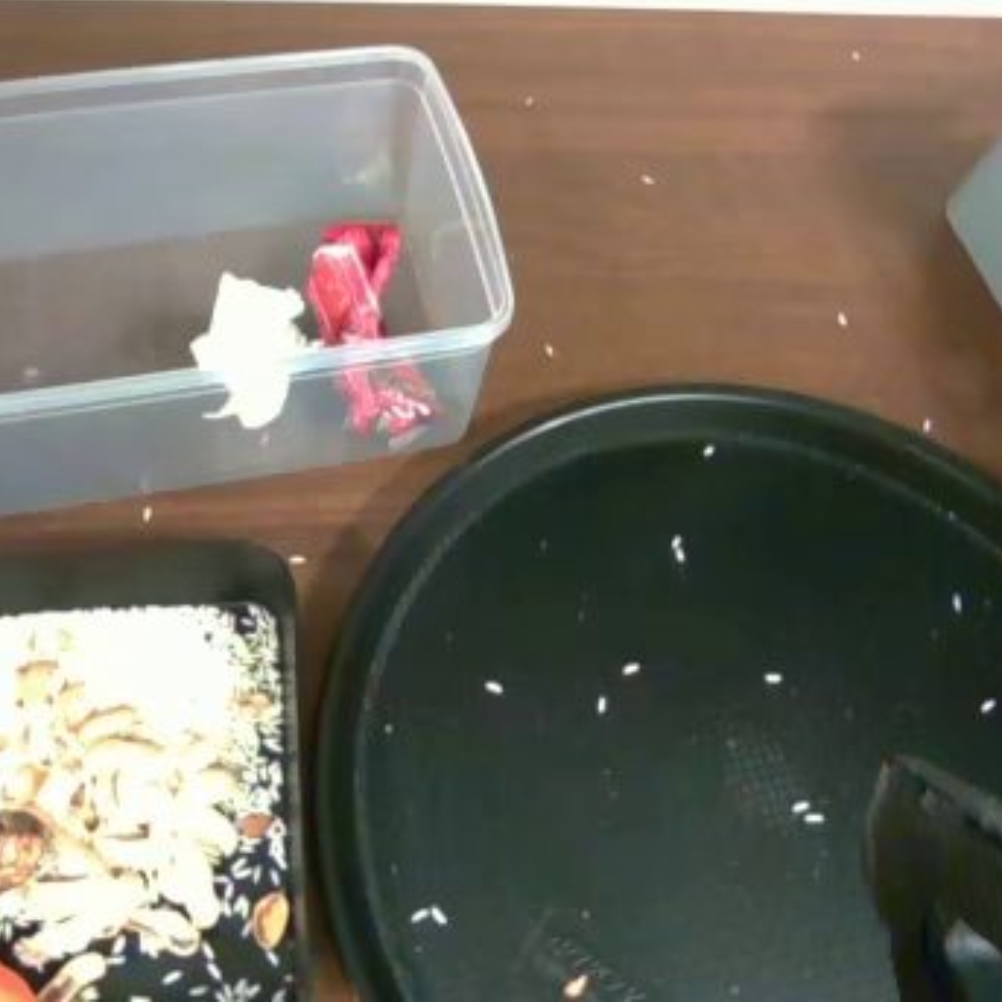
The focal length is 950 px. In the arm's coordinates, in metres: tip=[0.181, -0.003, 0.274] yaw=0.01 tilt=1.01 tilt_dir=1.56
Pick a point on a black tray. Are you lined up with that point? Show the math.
Black tray: at (869, 620)
Spot straight below the gripper: (379, 989)
Error right in the image ≈ 0.210 m
Error up in the image ≈ 0.146 m
Image right, in the arm's axes = (cos(yaw), sin(yaw)) = (cos(0.01), sin(0.01)) = (1.000, 0.010)
Image up, in the arm's axes = (-sin(yaw), cos(yaw)) = (-0.010, 1.000)
Move = error right * image right + error up * image up = 0.210 * (1.000, 0.010) + 0.146 * (-0.010, 1.000) = (0.209, 0.148) m
Goal = tip + move = (0.181, -0.003) + (0.209, 0.148) = (0.390, 0.145) m
Length of the move = sqrt(0.209^2 + 0.148^2) = 0.256 m
Lined up (within 0.02 m)? 0.256 >= 0.02, so no
